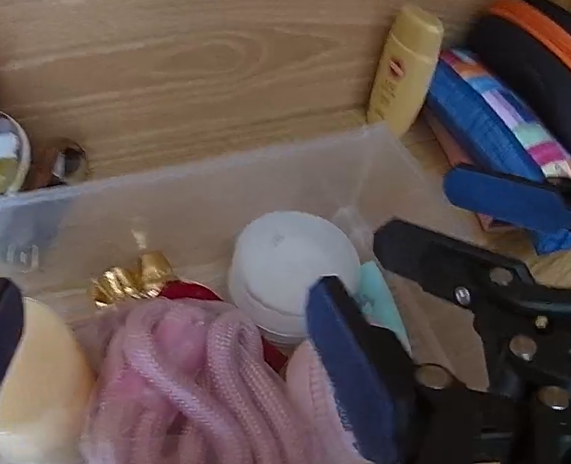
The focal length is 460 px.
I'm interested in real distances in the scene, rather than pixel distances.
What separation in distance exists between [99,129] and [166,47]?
71 millimetres

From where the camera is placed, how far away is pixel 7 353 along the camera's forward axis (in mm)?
87

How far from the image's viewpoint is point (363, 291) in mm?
231

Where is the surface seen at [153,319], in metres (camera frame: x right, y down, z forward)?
(-0.050, 0.035, 0.173)

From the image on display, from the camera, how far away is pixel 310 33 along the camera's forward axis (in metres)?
0.300

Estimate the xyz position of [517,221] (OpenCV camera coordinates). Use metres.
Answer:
(0.096, -0.001, 0.172)

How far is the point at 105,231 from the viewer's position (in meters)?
0.199

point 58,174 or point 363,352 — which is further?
point 58,174

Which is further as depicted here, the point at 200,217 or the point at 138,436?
the point at 200,217

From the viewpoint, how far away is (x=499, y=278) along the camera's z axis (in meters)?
0.118

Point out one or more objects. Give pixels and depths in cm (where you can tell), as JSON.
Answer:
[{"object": "yellow bottle", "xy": [407, 70], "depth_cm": 30.8}, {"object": "clear plastic bin", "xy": [93, 205]}, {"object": "bagged pink rope", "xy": [197, 437]}, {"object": "white round jar", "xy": [291, 257], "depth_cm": 22.7}, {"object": "black-and-orange zip case", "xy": [557, 78], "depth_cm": 27.6}]

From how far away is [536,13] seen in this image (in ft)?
0.939

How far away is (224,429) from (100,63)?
0.214 meters

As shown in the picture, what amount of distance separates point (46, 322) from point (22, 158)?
0.354 ft

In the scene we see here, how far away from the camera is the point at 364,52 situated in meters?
0.336

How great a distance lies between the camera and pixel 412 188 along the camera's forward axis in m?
0.220

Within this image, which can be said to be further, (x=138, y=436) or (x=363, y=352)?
(x=138, y=436)
